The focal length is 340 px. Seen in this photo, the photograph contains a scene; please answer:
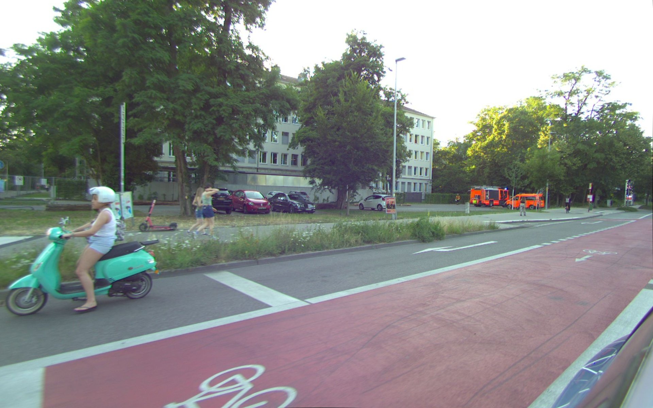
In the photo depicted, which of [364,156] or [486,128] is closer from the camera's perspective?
[364,156]

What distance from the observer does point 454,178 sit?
66.6 meters

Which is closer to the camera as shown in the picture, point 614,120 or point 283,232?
point 283,232

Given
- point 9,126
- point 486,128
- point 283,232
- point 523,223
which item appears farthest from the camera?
point 486,128

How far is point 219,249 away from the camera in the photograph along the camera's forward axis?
790 centimetres

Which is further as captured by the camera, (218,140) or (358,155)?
(358,155)

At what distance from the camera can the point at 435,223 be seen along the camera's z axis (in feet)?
44.3

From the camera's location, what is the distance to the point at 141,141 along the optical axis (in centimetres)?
1504

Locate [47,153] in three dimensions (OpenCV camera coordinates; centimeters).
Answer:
(-1415, -233, 1737)

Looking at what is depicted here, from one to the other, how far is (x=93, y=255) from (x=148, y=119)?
42.4 feet

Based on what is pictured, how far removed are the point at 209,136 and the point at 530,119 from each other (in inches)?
2467

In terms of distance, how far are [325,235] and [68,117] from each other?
13.0 m

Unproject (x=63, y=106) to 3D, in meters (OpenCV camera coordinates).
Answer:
(-10.86, -3.78, 14.18)

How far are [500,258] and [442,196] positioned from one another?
54.2 metres

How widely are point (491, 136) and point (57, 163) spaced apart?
76065 mm

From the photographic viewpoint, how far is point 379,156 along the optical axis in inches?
810

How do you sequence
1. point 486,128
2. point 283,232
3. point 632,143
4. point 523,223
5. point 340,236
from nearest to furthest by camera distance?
1. point 283,232
2. point 340,236
3. point 523,223
4. point 632,143
5. point 486,128

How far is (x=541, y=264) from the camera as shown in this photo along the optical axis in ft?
25.6

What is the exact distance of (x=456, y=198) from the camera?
62120 mm

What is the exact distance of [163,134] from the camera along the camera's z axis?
48.8ft

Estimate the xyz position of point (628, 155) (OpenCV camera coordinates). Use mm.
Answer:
(43673, -6073, 48125)

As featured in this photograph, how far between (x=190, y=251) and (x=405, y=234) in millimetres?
7446

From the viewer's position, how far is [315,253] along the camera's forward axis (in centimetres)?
913
